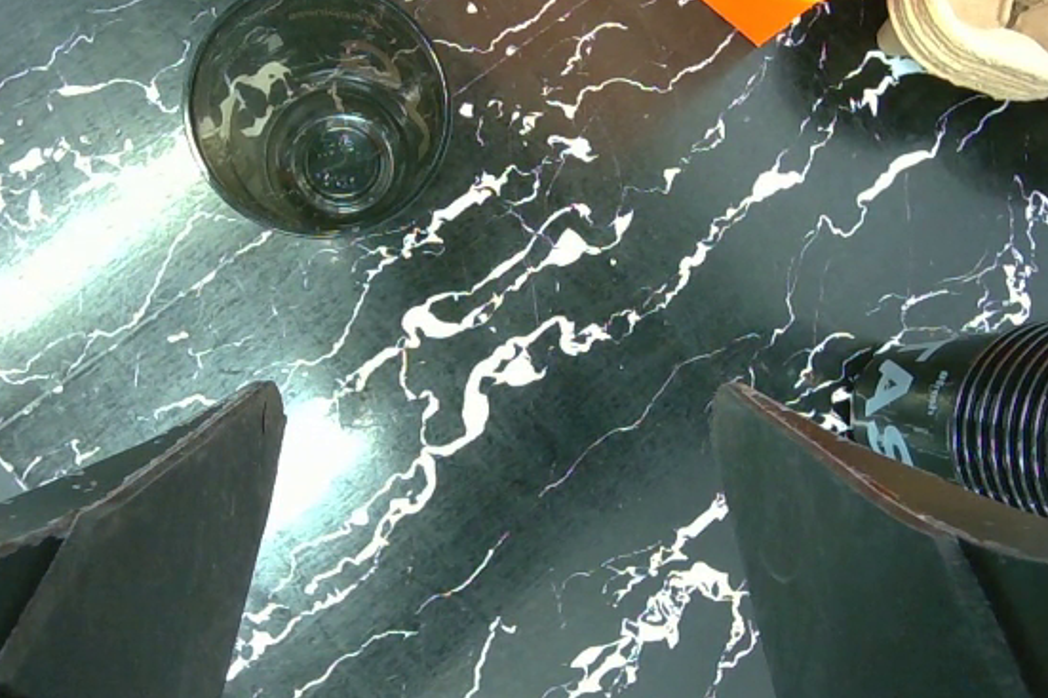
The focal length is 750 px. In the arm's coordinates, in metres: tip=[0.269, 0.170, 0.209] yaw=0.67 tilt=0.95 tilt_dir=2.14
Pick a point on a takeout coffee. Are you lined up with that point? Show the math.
Takeout coffee: pixel (320, 105)
Spot straight below the gripper: (440, 378)
Offset right in the picture ≈ -0.055 m
Offset up in the picture ≈ 0.125 m
Picture right, in the arm's axes = (cos(yaw), sin(yaw)) = (cos(0.67), sin(0.67)) = (0.784, 0.621)
Picture up, in the arm's axes = (-sin(yaw), cos(yaw)) = (-0.621, 0.784)
Move = offset right × picture right + offset up × picture up = -0.055 × (0.784, 0.621) + 0.125 × (-0.621, 0.784) = (-0.121, 0.064) m
Goal = tip + move = (0.269, 0.170) + (-0.121, 0.064) = (0.148, 0.234) m
Distance to move = √((-0.121)² + 0.064²) = 0.137 m
Lined up (within 0.02 m)? 0.137 ≥ 0.02, so no
